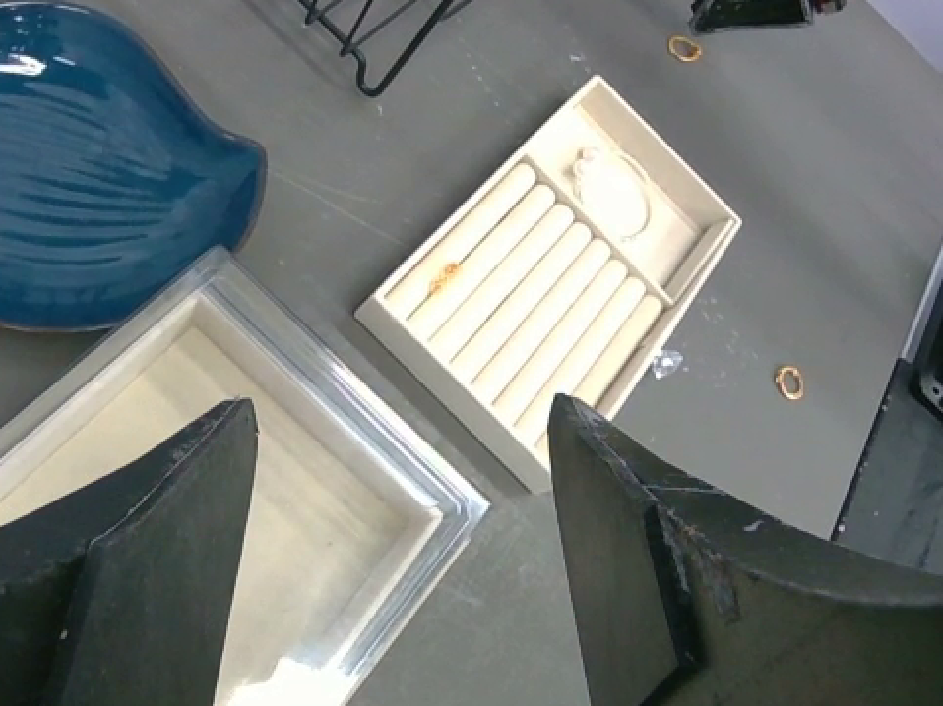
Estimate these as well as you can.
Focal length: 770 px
> For someone facing the lens head-on, which arm, right or left, could reach the blue leaf-shaped dish seen at (14, 146) without crossing their body?
right
> For a grab at the centre of this view, which way should the robot correct to get the blue leaf-shaped dish seen at (14, 146), left or right?
left
